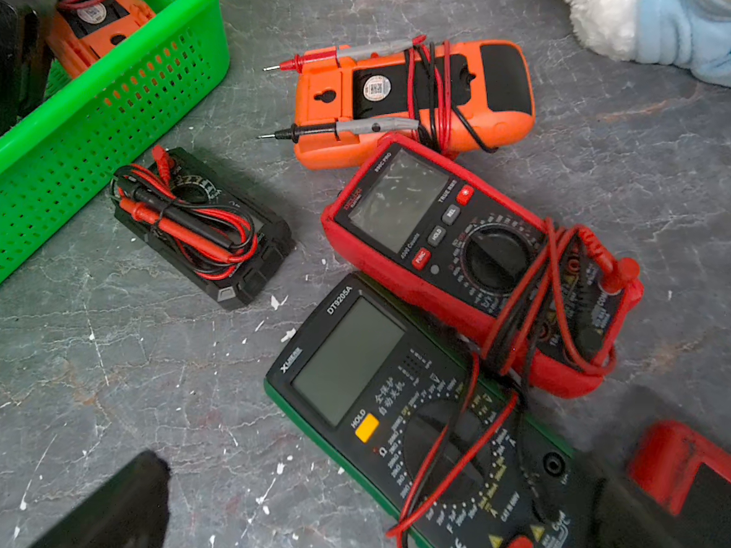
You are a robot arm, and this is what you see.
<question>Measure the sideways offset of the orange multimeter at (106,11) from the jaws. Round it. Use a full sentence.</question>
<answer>The sideways correction needed to align the end effector with the orange multimeter at (106,11) is 8 in to the left.</answer>
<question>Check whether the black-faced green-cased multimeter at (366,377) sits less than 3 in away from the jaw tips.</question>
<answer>no</answer>
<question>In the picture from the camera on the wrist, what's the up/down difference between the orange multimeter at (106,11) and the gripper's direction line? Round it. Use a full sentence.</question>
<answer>To line the gripper up with the orange multimeter at (106,11) in its own frame, it must move 3 in up.</answer>
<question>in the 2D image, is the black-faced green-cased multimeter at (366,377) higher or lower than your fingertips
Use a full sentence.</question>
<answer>The black-faced green-cased multimeter at (366,377) is higher in the 2D image.</answer>
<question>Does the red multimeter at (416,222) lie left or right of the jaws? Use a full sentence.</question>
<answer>In this image, the red multimeter at (416,222) sits on the gripper's right.</answer>
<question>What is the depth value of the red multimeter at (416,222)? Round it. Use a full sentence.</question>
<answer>The estimated depth of the red multimeter at (416,222) from the camera is 10 in.</answer>
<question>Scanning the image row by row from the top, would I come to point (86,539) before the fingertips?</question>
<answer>No.</answer>
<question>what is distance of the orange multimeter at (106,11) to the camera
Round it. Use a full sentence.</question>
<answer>The orange multimeter at (106,11) has a depth from the camera of 13 in.</answer>
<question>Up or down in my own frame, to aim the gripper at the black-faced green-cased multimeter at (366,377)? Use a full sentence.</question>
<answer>To aim directly at the black-faced green-cased multimeter at (366,377), the end effector must shift, in its own frame, down.</answer>
